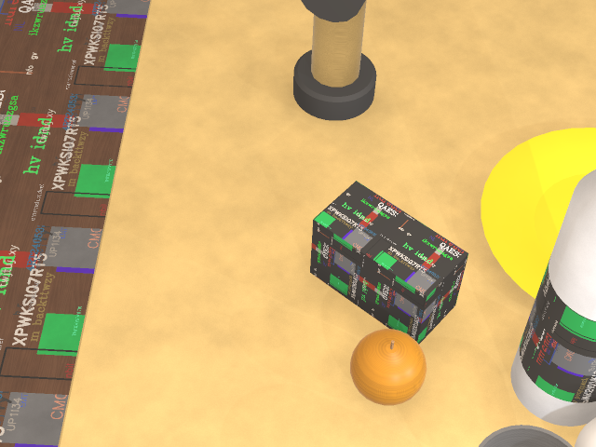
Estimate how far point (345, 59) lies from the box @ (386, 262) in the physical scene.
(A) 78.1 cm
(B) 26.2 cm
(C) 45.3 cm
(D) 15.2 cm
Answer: B
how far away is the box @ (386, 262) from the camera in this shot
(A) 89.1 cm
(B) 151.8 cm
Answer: A
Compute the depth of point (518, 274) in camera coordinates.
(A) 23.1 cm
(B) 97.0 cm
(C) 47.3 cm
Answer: B
